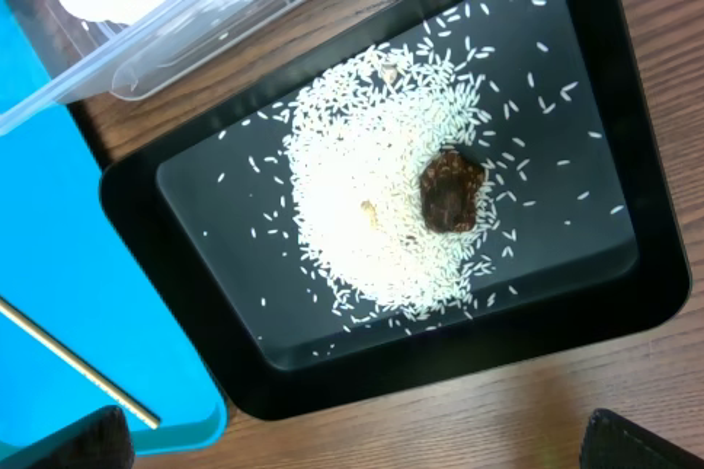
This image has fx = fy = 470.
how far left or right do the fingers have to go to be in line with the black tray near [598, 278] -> right 13.7cm
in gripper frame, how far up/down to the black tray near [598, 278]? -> down 4.9cm
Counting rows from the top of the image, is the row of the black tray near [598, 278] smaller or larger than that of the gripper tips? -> smaller
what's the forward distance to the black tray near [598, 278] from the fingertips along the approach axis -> 16.7cm
